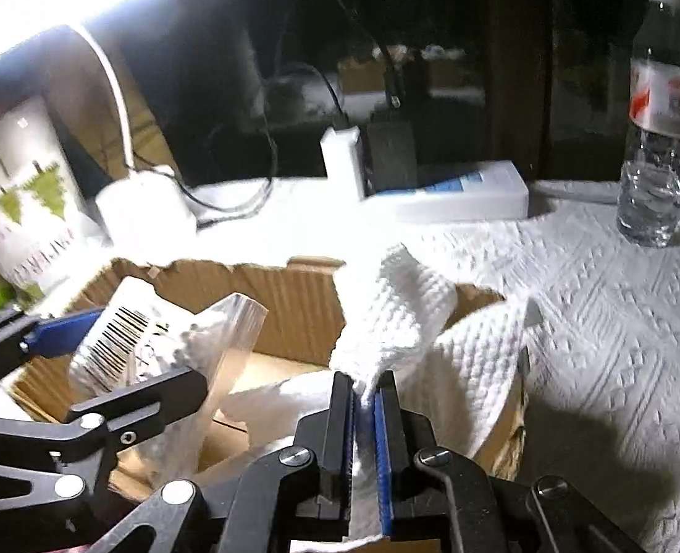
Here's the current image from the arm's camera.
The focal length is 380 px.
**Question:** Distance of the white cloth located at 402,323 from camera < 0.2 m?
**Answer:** yes

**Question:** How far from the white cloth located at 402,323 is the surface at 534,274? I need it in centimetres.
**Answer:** Around 17.7 cm, point to point.

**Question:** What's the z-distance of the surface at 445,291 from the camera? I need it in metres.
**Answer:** Roughly 0.148 m from the viewpoint.

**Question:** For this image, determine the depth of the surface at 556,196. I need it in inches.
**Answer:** About 13.1 in.

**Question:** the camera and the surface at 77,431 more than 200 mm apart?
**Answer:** no

